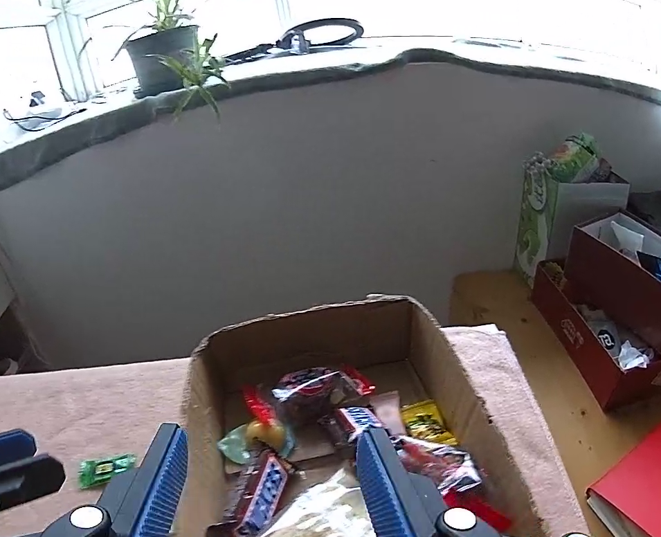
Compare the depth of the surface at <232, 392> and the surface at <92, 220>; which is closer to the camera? the surface at <232, 392>
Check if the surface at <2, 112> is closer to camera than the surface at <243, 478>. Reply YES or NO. NO
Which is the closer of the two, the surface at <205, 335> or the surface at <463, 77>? the surface at <463, 77>
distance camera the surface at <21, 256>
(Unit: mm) 726 millimetres
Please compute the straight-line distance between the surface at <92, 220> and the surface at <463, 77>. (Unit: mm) 723 millimetres
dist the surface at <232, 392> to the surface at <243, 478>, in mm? 102 millimetres
